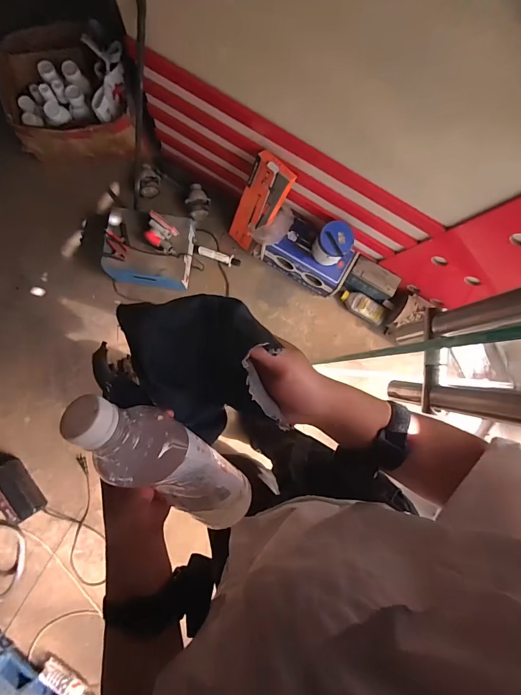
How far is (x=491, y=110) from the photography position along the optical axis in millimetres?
1239

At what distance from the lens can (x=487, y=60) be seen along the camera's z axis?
120.2 cm

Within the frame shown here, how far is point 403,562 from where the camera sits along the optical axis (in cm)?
24.9

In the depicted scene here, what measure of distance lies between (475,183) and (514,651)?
5.235 ft

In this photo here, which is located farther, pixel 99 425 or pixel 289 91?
pixel 289 91

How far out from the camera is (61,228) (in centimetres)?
145.9

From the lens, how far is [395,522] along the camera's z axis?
300 millimetres

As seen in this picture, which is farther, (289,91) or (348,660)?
(289,91)

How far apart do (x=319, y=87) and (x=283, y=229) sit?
808 mm

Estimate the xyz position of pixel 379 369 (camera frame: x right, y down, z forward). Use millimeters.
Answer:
(464, 87, 1415)

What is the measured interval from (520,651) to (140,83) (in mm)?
1301

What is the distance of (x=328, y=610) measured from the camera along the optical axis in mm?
216

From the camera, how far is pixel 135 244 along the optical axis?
4.277ft

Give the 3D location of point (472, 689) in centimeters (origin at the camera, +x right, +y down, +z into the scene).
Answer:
(9.4, 15.2, 16.0)

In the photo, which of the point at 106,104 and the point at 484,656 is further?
the point at 106,104

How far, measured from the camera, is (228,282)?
1528mm

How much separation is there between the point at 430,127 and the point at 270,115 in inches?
30.73

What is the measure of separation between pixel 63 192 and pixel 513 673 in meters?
1.694

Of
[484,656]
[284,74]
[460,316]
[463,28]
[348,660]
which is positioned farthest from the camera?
[284,74]

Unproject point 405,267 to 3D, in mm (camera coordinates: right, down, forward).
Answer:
(557, -307, 1396)

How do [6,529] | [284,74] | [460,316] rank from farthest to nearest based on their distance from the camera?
1. [284,74]
2. [6,529]
3. [460,316]

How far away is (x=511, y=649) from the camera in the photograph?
162mm

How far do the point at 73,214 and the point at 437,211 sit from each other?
5.025ft
